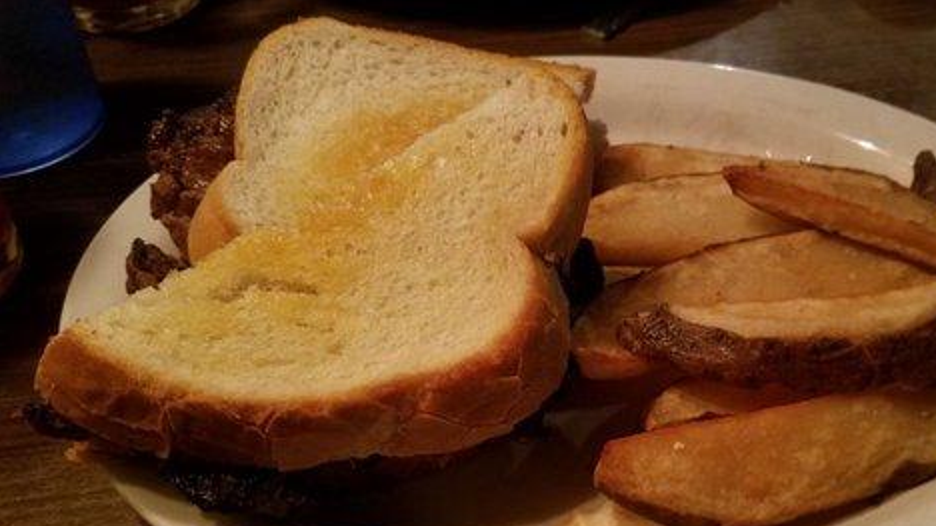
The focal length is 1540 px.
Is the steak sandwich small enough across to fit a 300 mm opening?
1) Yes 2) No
1
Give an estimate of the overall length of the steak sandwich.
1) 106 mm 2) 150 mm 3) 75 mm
2
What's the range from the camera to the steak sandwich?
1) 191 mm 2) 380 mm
2
